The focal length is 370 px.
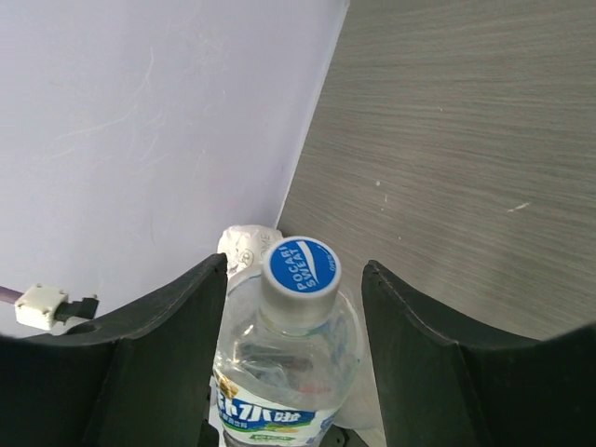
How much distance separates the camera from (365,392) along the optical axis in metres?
0.526

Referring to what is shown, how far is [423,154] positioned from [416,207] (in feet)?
0.248

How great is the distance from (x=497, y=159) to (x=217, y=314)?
0.415m

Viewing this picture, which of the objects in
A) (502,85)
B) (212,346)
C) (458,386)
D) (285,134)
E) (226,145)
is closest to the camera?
(458,386)

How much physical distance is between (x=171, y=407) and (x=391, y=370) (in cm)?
5.8

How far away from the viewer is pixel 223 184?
0.739 metres

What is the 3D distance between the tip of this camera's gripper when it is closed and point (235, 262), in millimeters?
535

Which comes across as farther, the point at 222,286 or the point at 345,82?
the point at 345,82

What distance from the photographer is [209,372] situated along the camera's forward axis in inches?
4.85

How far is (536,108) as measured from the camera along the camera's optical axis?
407 millimetres

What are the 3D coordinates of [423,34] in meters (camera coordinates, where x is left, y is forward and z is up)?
(-0.186, 0.543, 0.283)

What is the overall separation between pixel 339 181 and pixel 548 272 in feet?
1.123

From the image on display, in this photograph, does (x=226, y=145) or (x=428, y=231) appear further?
(x=226, y=145)

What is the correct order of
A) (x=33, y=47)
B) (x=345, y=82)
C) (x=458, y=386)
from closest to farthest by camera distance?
1. (x=458, y=386)
2. (x=33, y=47)
3. (x=345, y=82)

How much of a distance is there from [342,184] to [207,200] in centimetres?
27.9

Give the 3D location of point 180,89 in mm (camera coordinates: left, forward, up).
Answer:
(208, 633, 232)

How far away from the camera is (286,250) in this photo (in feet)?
0.443

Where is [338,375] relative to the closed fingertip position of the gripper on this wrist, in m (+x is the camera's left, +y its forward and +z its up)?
(-0.019, 0.002, -0.046)

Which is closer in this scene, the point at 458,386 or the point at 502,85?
the point at 458,386

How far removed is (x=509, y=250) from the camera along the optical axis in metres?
0.406

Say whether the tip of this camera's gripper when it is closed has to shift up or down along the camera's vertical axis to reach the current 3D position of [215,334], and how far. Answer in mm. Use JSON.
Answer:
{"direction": "down", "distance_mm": 22}

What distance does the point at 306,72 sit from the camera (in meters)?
0.760

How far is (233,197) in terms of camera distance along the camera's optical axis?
2.495 ft

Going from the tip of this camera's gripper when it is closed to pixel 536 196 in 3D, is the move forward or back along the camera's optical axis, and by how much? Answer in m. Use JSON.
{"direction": "forward", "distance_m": 0.244}

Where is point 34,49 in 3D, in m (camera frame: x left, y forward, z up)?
(0.372, 0.508, 0.244)

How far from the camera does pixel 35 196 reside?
565 mm

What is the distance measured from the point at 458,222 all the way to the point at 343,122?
0.289 meters
